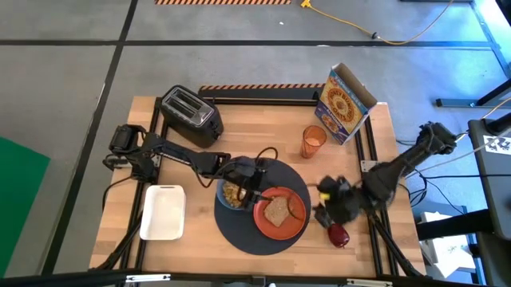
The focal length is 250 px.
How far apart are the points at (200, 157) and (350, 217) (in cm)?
44.3
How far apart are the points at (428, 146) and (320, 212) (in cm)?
33.4
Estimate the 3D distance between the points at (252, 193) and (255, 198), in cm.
1.8
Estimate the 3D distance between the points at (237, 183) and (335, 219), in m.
0.310
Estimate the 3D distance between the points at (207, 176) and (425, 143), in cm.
59.7
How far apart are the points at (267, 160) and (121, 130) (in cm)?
44.3
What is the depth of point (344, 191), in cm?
74.6
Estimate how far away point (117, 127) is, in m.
0.698
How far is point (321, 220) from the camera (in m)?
0.741
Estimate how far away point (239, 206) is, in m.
0.829
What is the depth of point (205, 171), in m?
0.743
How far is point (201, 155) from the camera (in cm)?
75.1
